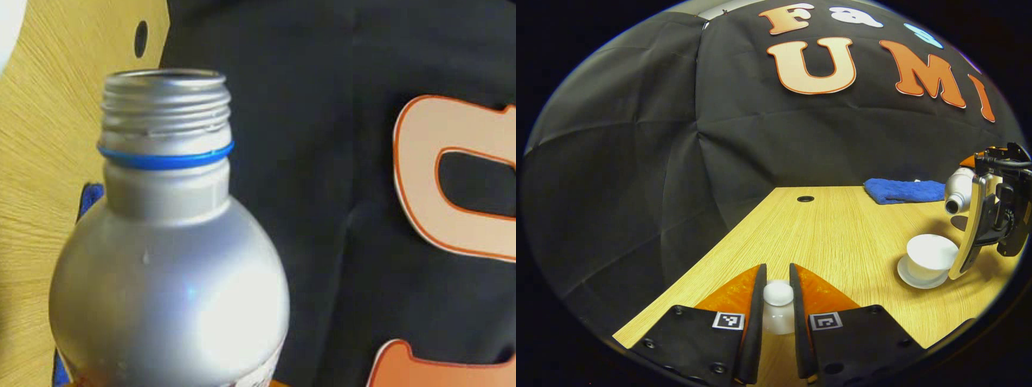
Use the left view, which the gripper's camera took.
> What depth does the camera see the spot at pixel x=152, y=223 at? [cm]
Estimated at 7.8 centimetres.
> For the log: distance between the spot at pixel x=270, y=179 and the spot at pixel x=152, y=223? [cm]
I'd say 45.3 centimetres.
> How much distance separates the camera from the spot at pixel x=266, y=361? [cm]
The spot at pixel x=266, y=361 sits about 8.8 centimetres away.
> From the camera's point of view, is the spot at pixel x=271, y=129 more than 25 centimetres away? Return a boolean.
True
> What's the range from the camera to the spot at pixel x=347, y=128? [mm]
I'd estimate 559 millimetres.
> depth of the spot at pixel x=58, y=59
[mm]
It's roughly 273 millimetres from the lens.
